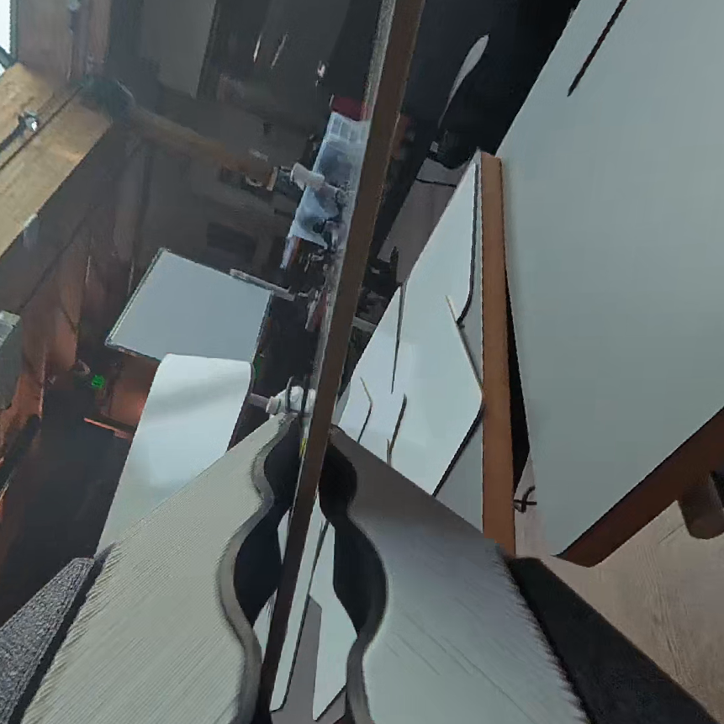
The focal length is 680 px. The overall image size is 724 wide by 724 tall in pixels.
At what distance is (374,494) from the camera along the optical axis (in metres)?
0.108

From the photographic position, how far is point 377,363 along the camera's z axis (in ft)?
3.889

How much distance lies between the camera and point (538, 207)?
83.8 cm

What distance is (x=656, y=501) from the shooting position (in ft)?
1.493

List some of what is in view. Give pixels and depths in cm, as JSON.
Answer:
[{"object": "thin brown-edged panel", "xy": [388, 81], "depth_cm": 11.3}]

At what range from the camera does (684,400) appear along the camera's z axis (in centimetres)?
44.4

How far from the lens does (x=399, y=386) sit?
97.4 centimetres
